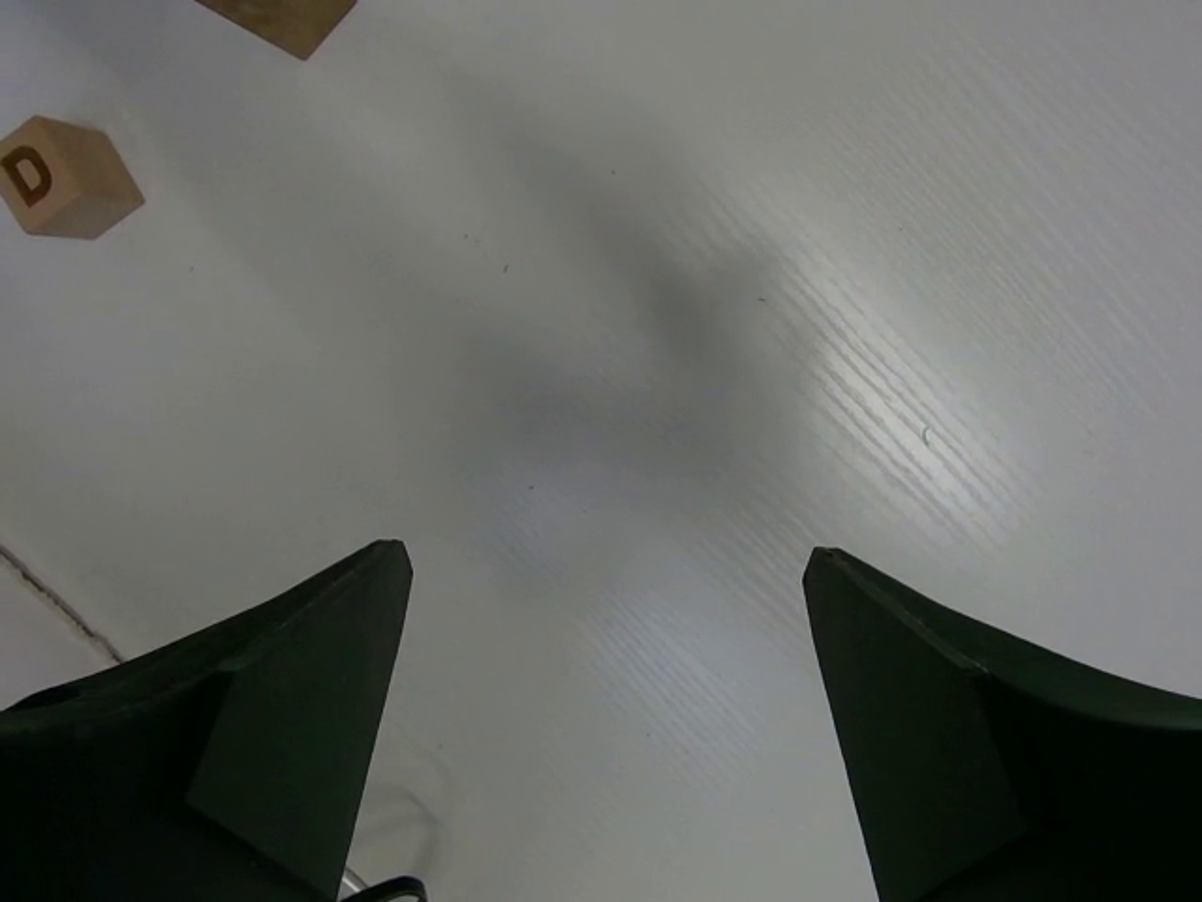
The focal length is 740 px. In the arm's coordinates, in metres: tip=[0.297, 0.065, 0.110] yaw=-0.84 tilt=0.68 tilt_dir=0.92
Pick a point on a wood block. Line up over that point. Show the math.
Wood block: at (68, 186)
Going straight down, the gripper lands at: (656, 452)
Gap right in the picture ≈ -0.203 m
Gap up in the picture ≈ 0.095 m
Picture right, in the arm's axes = (cos(yaw), sin(yaw)) = (cos(-0.84), sin(-0.84)) = (0.667, -0.745)
Picture up, in the arm's axes = (-sin(yaw), cos(yaw)) = (0.745, 0.667)
Move = gap right · picture right + gap up · picture up = -0.203 · (0.667, -0.745) + 0.095 · (0.745, 0.667) = (-0.065, 0.215) m
Goal = tip + move = (0.297, 0.065) + (-0.065, 0.215) = (0.232, 0.280) m
Length of the move = √((-0.065)² + 0.215²) = 0.225 m
Lined up before moving (within 0.02 m)? 0.225 ≥ 0.02, so no
